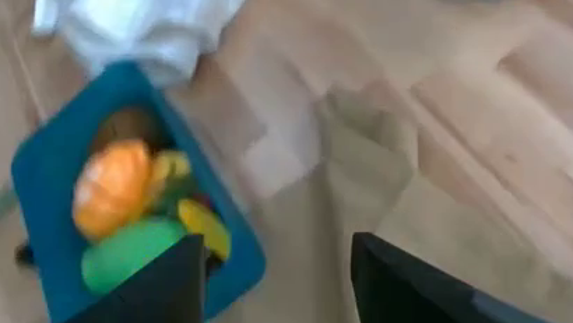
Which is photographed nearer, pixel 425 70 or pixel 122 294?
pixel 122 294

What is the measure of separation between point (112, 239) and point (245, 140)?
118 mm

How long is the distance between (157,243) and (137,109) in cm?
10.5

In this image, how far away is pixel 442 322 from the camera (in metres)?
0.069

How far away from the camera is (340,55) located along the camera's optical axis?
0.335 meters

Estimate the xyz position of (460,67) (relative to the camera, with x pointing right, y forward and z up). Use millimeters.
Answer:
(109, 302, 59)

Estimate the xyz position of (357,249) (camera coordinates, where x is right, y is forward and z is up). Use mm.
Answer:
(16, 104, -20)

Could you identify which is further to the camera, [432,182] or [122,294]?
[432,182]

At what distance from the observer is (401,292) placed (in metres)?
0.081

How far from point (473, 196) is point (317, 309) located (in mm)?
112

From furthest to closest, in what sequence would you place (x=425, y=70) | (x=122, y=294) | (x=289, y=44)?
(x=289, y=44) > (x=425, y=70) > (x=122, y=294)

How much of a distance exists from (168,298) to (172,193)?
22.6 cm

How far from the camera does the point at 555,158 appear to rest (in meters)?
0.265

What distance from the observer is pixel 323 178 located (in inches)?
11.92

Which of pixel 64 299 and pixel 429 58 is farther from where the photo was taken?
pixel 429 58

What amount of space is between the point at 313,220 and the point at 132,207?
0.120 meters

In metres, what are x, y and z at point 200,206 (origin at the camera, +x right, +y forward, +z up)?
(-0.055, 0.285, -0.029)

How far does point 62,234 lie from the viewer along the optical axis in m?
0.312

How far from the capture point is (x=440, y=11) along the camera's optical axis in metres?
0.321

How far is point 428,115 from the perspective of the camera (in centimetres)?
29.8

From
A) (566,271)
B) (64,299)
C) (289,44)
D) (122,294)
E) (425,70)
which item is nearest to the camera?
(122,294)

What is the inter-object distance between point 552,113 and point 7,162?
0.453 m

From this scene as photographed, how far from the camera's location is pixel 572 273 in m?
0.243
